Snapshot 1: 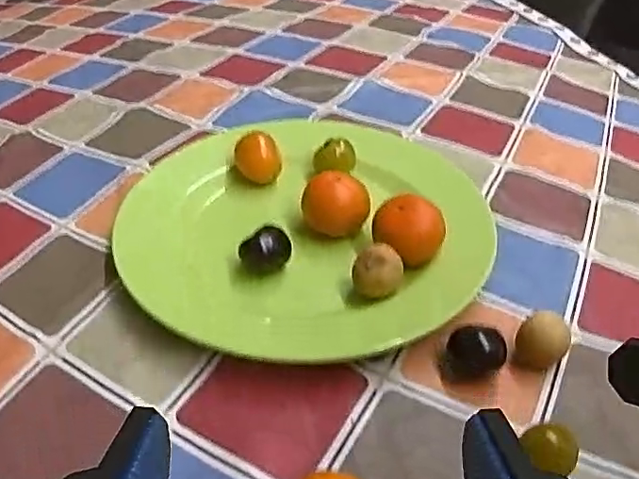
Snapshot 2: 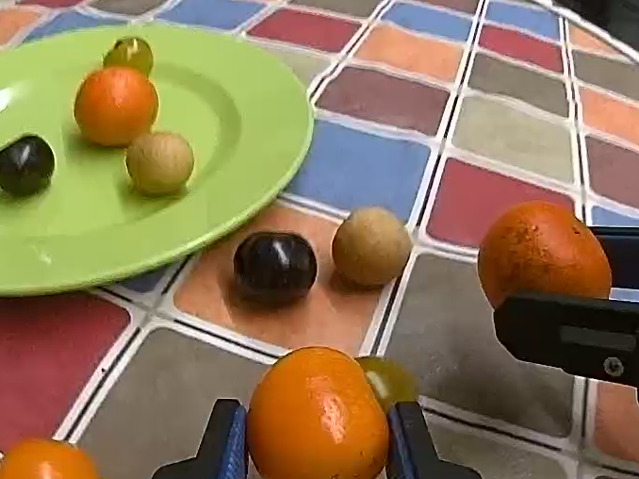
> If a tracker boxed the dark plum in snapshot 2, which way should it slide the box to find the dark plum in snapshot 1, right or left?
right
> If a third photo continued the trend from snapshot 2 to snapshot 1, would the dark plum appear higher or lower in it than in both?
lower
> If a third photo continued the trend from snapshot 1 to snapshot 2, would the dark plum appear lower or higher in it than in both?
higher
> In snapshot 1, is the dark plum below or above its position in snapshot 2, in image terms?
below
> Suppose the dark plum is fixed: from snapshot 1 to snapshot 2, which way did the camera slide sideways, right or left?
right
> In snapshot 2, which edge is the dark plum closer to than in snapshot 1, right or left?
left
